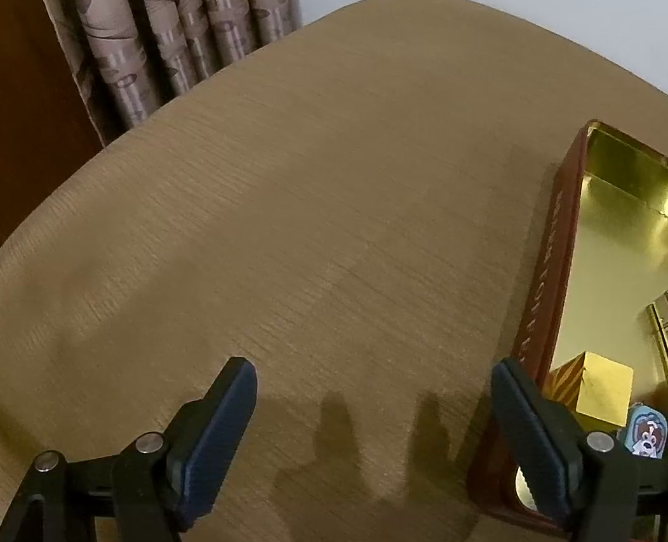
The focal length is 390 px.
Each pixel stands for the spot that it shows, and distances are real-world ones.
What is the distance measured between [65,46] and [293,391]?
654mm

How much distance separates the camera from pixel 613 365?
0.462 feet

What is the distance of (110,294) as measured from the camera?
21.6 centimetres

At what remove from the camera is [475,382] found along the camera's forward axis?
17.8 cm

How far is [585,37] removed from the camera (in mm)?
350

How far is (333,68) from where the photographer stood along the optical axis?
12.51 inches

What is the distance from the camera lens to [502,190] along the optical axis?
0.236 meters

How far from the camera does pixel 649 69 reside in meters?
0.311

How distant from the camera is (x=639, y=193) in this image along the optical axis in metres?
0.215

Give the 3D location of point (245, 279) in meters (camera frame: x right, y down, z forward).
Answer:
(-0.049, 0.005, 0.216)

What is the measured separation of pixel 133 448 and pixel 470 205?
21.9 centimetres

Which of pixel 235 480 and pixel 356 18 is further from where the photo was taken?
pixel 356 18

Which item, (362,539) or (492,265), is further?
(492,265)

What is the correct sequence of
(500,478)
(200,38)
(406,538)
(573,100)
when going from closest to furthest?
(500,478), (406,538), (573,100), (200,38)

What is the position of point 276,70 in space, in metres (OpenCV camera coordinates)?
(-0.056, -0.180, 0.323)

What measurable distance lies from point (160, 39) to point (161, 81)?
89mm

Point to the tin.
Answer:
(540, 287)

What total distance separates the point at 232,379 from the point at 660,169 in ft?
0.910
